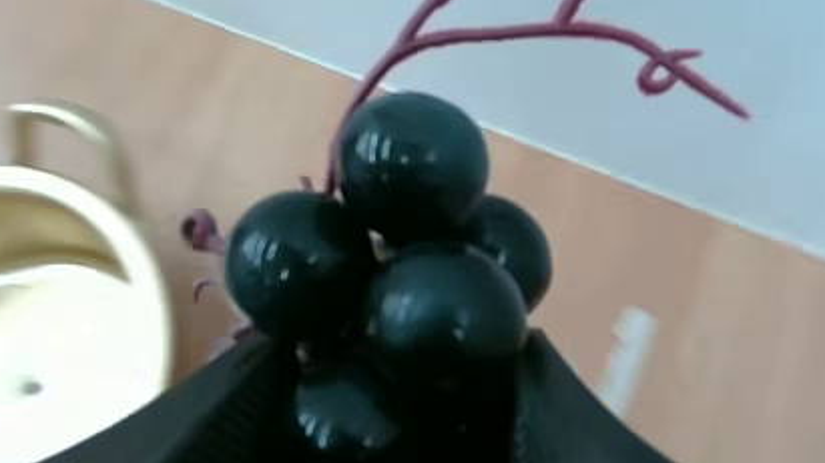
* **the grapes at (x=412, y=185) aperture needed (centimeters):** 2
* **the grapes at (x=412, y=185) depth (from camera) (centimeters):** 10
